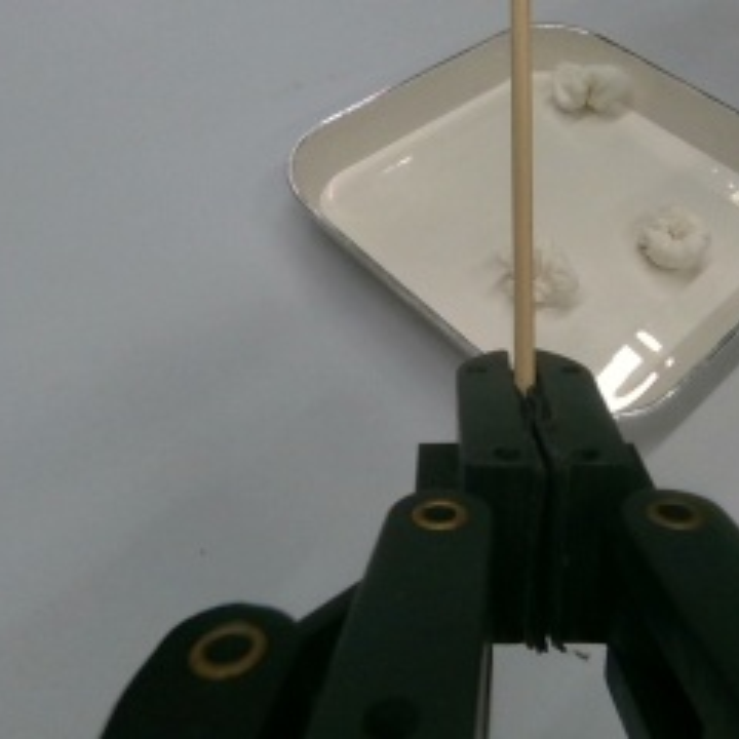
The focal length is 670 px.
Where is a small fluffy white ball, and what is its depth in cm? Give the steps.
Pixel: (672, 238)
Edge pixels: (653, 217), (701, 265)
Span in pixels = √((701 - 653)² + (265 - 217)²) = 68 px
Real span ≈ 2.3 cm
Depth = focal length · real span / span in pixels = 670 · 2.3 / 68 = 22.7 cm
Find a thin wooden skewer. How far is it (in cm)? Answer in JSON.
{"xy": [518, 371], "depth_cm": 10.3}
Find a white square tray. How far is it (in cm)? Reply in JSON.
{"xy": [401, 161], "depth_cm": 24.9}
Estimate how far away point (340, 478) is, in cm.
17.9
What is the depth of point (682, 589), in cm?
6.0
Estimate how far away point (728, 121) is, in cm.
24.8
